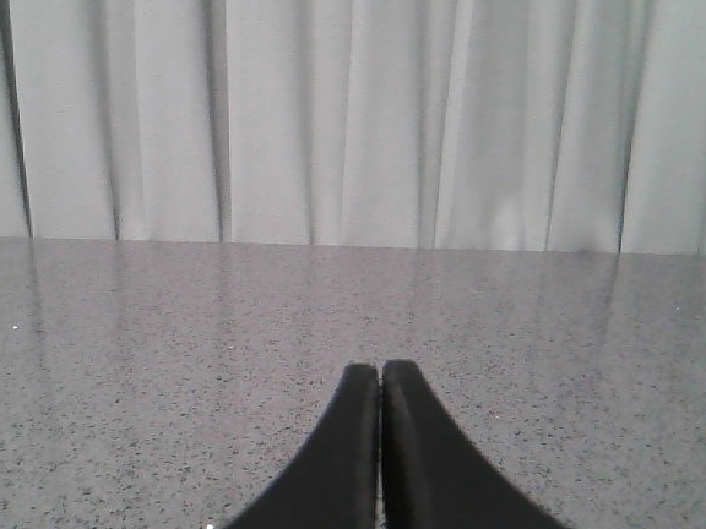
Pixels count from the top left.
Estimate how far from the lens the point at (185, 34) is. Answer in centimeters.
70.7 centimeters.
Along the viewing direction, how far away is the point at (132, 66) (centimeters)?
72.6 centimeters.
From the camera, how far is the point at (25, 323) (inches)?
20.2 inches.
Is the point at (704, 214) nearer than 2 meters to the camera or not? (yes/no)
Yes.
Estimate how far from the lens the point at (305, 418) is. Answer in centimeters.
38.0 centimeters.
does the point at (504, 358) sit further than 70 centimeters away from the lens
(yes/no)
No.
